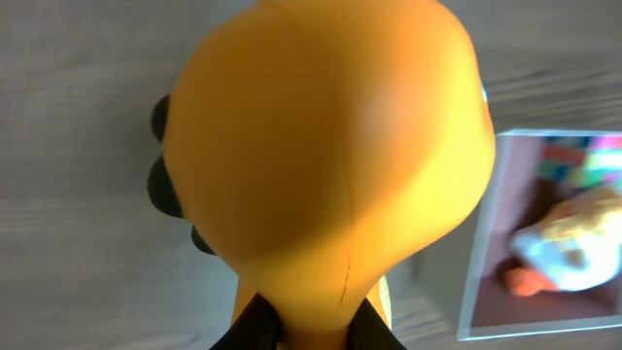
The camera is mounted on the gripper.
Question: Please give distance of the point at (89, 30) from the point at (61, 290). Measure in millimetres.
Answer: 246

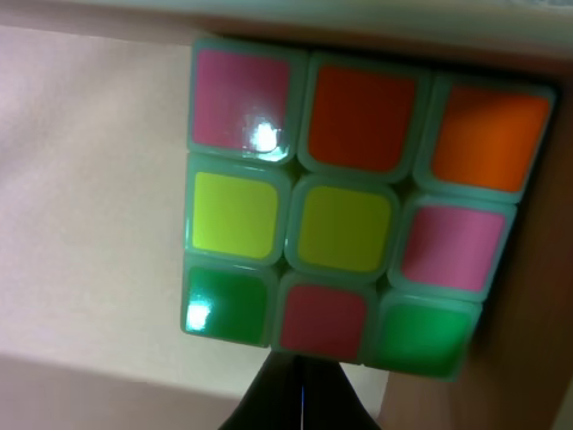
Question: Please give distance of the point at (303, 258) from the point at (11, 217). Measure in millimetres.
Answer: 127

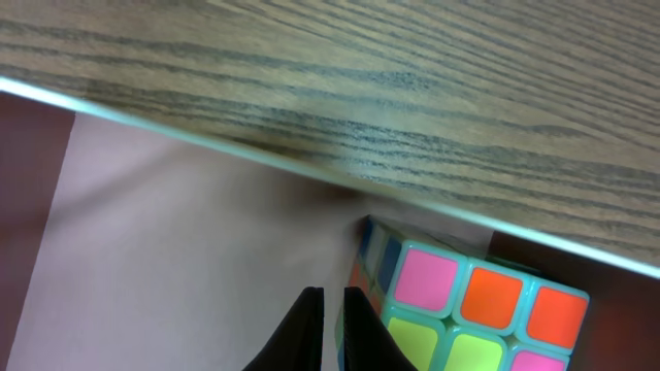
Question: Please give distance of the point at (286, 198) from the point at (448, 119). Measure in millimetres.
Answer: 79

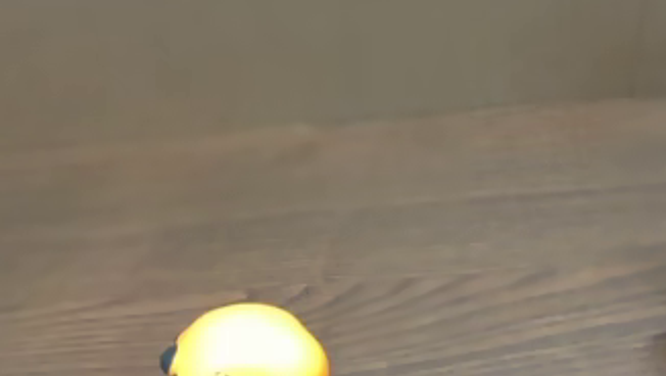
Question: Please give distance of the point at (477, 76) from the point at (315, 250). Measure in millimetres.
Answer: 252

